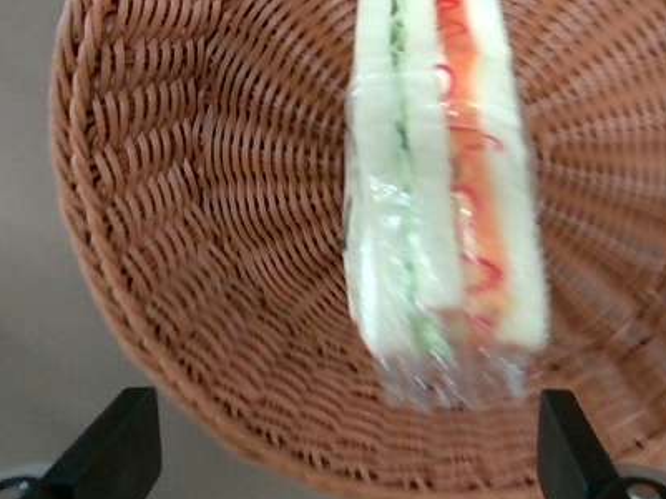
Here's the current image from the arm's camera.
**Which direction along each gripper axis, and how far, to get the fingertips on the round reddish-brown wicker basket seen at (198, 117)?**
3.0 inches to the left, then 2.6 inches up, then 5.1 inches forward

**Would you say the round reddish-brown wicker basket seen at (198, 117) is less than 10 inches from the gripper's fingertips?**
yes

